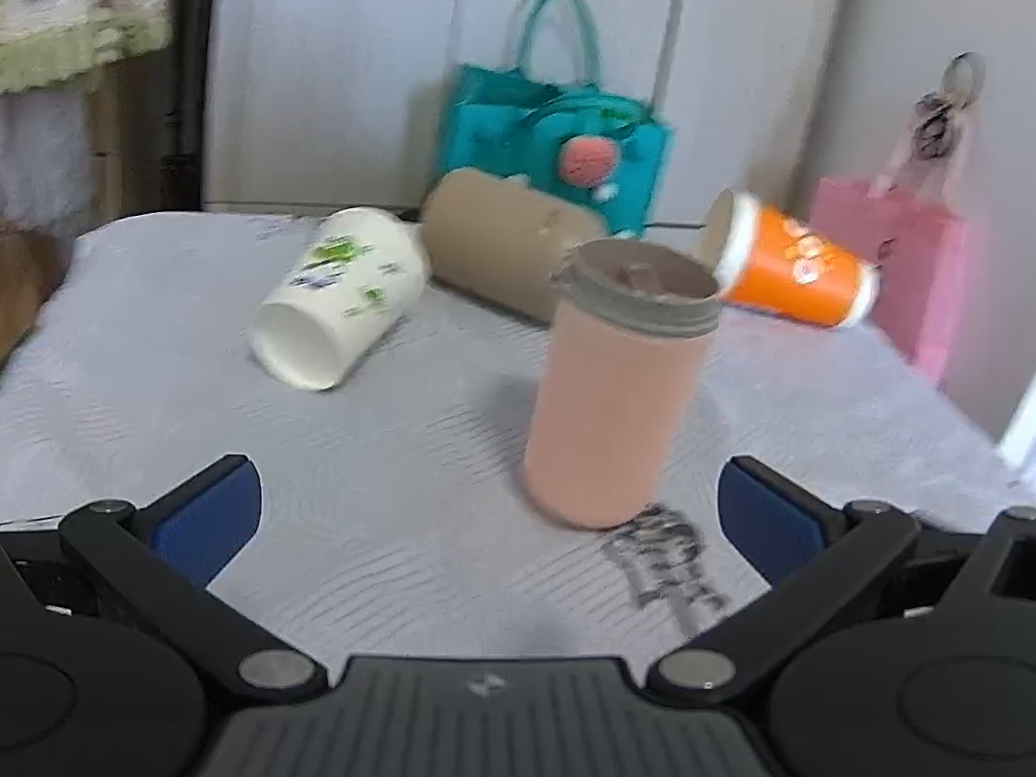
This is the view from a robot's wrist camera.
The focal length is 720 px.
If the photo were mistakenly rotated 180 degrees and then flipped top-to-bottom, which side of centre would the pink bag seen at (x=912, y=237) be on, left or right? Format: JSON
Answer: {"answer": "left"}
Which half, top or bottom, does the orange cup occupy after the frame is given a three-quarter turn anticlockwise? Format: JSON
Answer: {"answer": "bottom"}
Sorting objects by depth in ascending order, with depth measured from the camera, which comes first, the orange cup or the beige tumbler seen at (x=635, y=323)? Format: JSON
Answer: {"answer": "the beige tumbler"}
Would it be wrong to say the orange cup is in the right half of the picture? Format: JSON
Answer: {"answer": "no"}
